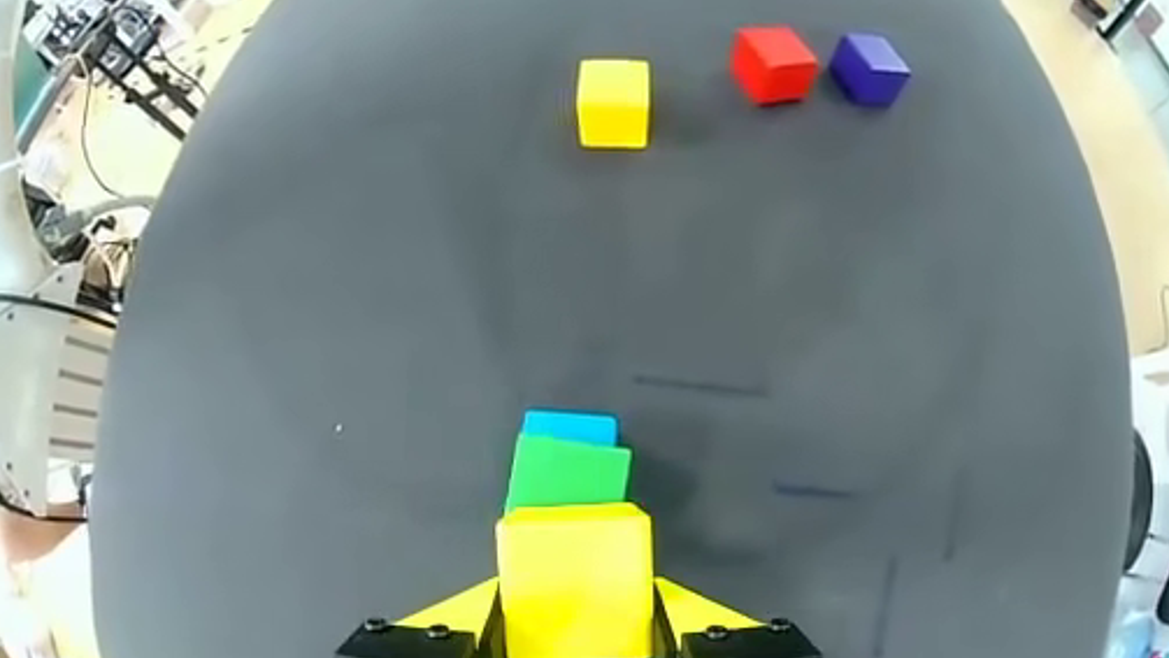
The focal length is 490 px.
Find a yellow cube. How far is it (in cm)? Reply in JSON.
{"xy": [610, 84], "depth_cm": 17.5}
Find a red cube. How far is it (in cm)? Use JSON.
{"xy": [775, 63], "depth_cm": 17.5}
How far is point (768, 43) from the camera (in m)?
0.18
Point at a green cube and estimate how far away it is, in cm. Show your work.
Location: (558, 470)
Endpoints: (512, 471), (627, 487)
Size in the image = √((627 - 512)² + (487 - 471)²) = 116 px
Real size ≈ 3.0 cm
Depth = focal length · real size / size in the image = 490 · 3.0 / 116 = 12.7 cm
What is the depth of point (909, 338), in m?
0.18
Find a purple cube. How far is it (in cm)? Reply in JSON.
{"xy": [868, 68], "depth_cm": 17.7}
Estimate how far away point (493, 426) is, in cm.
18.8
